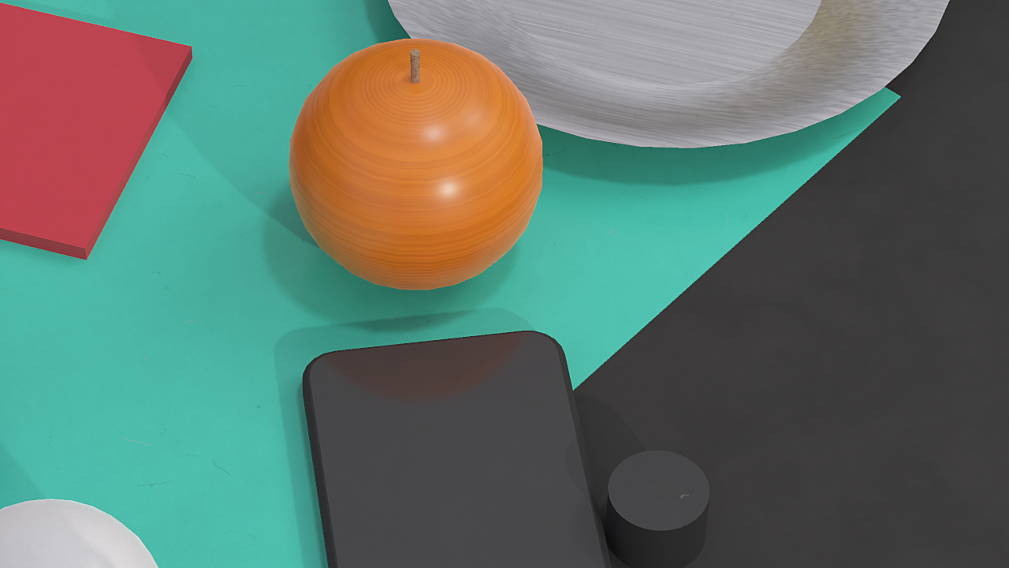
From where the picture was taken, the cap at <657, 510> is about 82 cm away.
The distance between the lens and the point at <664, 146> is 90 cm.
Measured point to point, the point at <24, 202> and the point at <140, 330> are 5 cm apart.
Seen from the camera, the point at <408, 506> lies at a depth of 83 cm.
